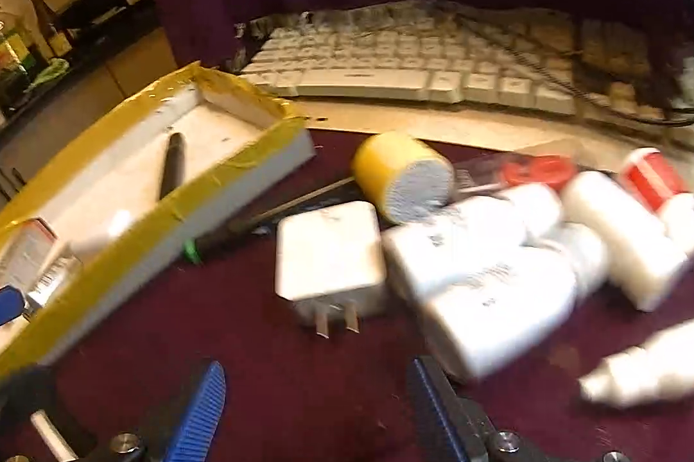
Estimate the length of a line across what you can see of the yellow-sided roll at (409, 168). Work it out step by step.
Physical size: about 4.1 cm
Edges: (366, 198), (436, 151)
Size in the image = sqrt((436 - 366)^2 + (198 - 151)^2) = 84 px
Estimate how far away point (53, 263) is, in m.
0.240
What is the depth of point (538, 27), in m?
0.225
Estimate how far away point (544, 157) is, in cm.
18.5
